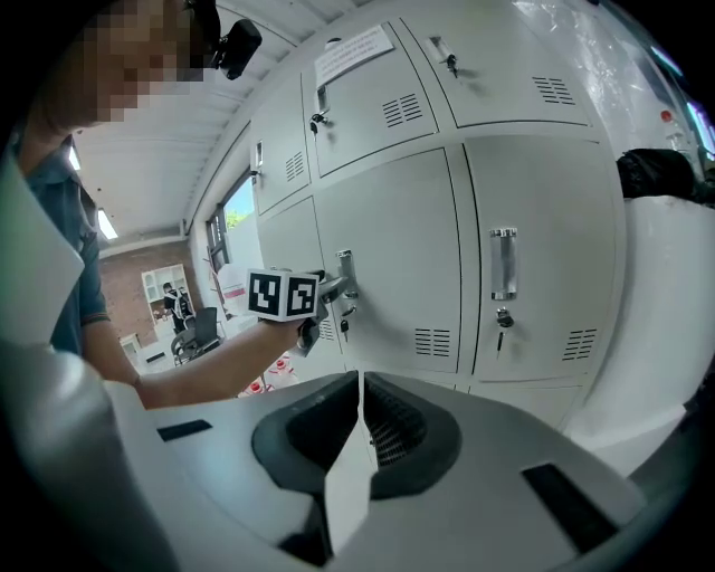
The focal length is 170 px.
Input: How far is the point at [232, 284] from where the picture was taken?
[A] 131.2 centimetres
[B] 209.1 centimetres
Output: A
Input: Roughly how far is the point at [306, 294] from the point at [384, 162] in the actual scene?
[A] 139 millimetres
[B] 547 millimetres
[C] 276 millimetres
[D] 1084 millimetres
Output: C
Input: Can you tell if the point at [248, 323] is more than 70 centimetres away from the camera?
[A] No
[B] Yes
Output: B
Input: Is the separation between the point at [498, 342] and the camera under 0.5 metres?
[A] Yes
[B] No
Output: A
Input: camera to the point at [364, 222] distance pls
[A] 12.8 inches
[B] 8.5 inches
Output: A
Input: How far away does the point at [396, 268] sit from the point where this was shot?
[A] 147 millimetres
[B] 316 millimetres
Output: B
